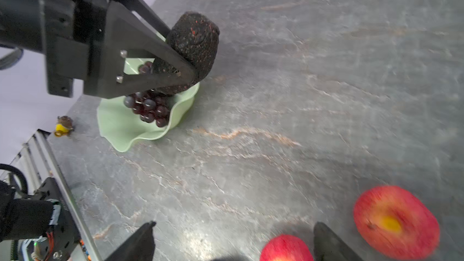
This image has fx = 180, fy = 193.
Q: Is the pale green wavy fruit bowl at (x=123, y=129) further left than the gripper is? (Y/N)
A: Y
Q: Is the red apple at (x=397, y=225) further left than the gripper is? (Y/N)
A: N
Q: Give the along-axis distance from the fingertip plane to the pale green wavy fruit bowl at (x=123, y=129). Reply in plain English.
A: In the pointing direction, the distance still to close between the jaws and the pale green wavy fruit bowl at (x=123, y=129) is 24.3 centimeters.
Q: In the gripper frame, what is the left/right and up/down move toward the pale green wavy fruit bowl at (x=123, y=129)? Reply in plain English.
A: To line the gripper up with the pale green wavy fruit bowl at (x=123, y=129) in its own frame, it should move 19.7 centimeters left and 6.7 centimeters down.
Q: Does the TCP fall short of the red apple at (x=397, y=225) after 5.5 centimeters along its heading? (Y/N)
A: N
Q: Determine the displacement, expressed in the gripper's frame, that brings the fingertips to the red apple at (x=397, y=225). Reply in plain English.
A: The hand-frame displacement from the fingertips to the red apple at (x=397, y=225) is 13.3 centimeters right, 4.3 centimeters down and 3.6 centimeters forward.
